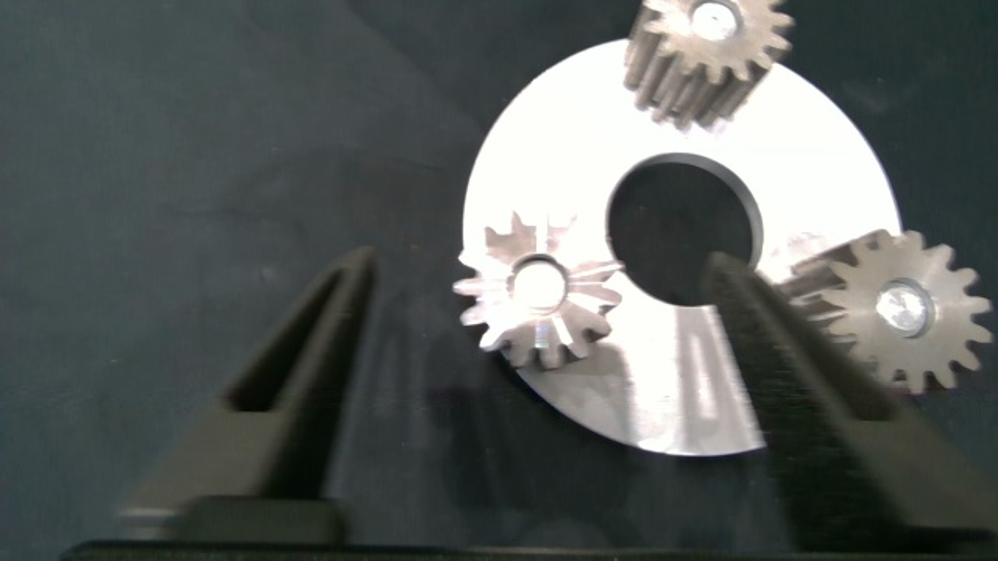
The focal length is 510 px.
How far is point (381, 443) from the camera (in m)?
0.152
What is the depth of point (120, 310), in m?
0.161
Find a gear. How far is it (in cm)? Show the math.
Location: (708, 45)
Opposite edges: (627, 64), (772, 64)
Size in pixels = 772 - 627 = 145 px
Actual size ≈ 4.3 cm
Depth = focal length · actual size / size in pixels = 510 · 4.3 / 145 = 15.1 cm
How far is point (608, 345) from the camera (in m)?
0.153
